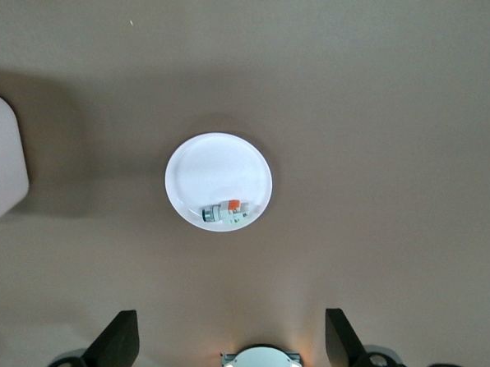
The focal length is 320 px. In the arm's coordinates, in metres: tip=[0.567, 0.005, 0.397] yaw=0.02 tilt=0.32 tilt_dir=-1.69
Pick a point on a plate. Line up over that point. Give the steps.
Plate: pixel (214, 167)
Going straight down, the gripper lands at: (254, 132)
Offset right in the picture ≈ -0.067 m
Offset up in the picture ≈ -0.060 m
Picture right, in the arm's axes = (cos(yaw), sin(yaw)) = (cos(0.02), sin(0.02)) = (1.000, 0.020)
Picture up, in the arm's axes = (-sin(yaw), cos(yaw)) = (-0.020, 1.000)
Move = offset right · picture right + offset up · picture up = -0.067 · (1.000, 0.020) + (-0.060) · (-0.020, 1.000) = (-0.066, -0.061) m
Target = tip + move = (0.567, 0.005) + (-0.066, -0.061) = (0.501, -0.056) m
Length of the move = √((-0.066)² + (-0.061)²) = 0.090 m
Already lined up (within 0.02 m)? 0.090 ≥ 0.02, so no
